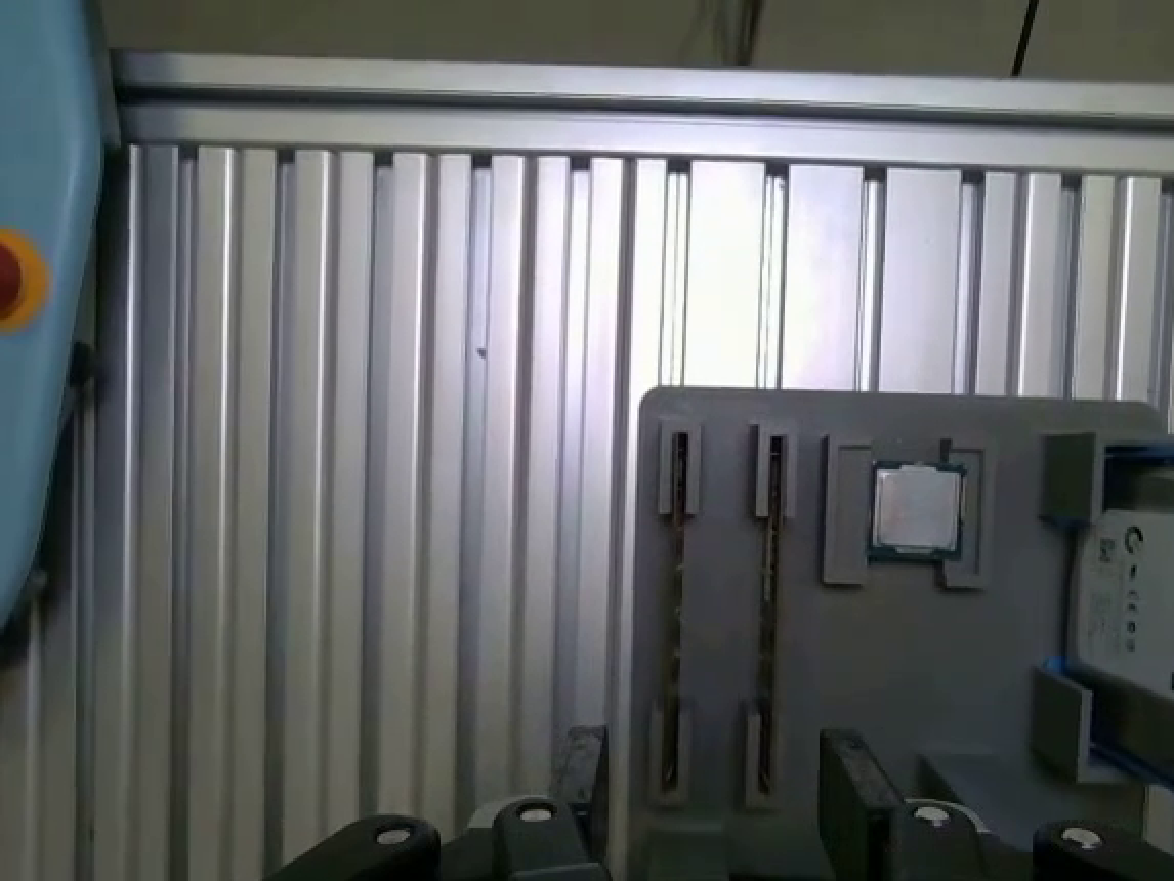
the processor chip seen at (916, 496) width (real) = 3.4 cm
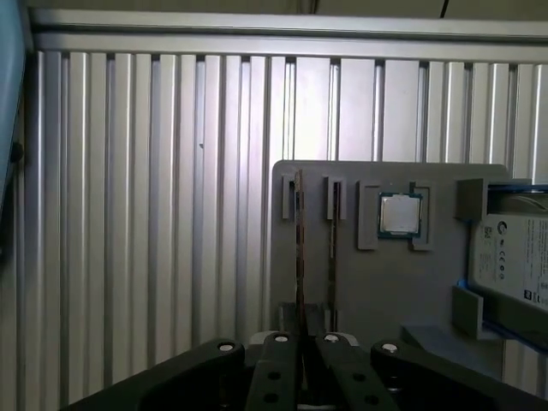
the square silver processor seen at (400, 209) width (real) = 3.3 cm
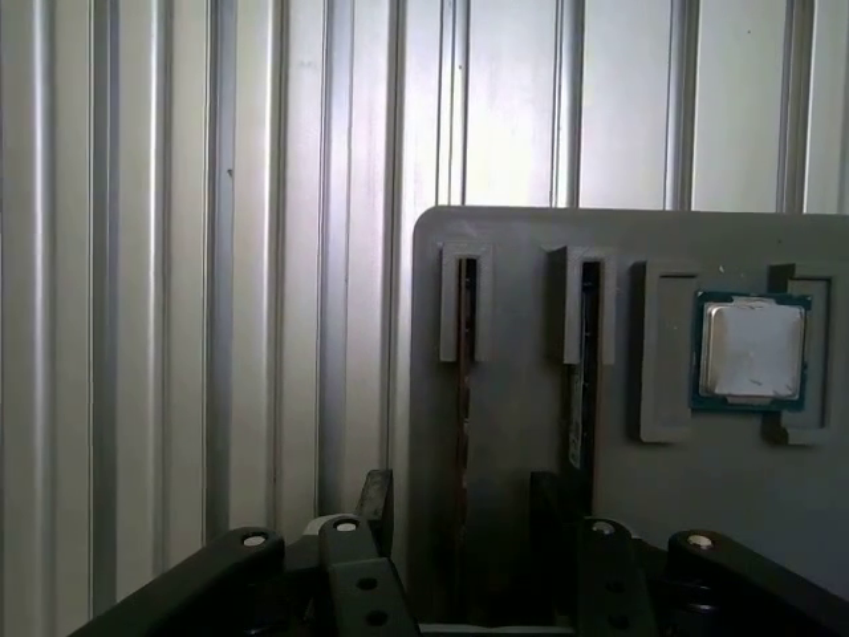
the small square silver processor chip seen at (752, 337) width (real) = 3.2 cm
